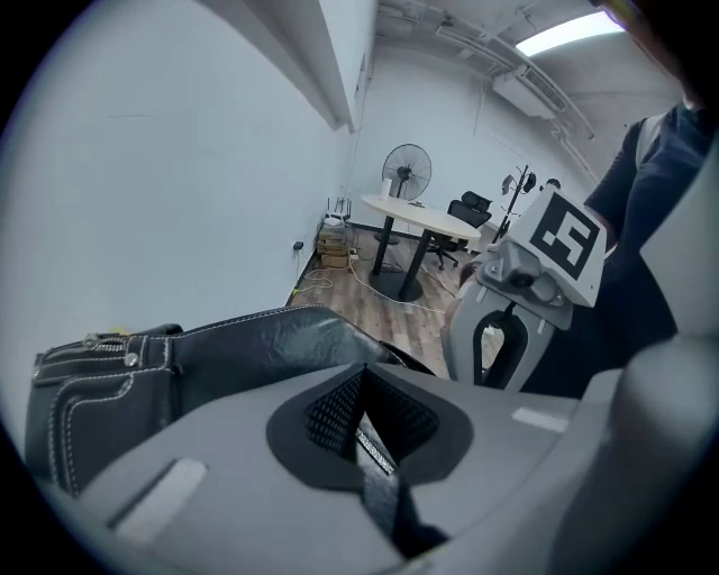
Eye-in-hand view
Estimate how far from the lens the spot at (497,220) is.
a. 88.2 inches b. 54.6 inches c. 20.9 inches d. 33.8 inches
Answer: a. 88.2 inches
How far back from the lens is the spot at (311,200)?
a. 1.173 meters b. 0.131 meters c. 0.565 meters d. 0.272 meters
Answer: a. 1.173 meters
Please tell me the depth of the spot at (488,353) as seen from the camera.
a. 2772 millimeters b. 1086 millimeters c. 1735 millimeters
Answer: b. 1086 millimeters
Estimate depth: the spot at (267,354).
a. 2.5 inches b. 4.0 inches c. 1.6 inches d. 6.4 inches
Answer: b. 4.0 inches
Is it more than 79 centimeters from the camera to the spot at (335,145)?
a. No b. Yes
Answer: b. Yes
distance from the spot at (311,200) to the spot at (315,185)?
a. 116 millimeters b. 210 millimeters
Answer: a. 116 millimeters
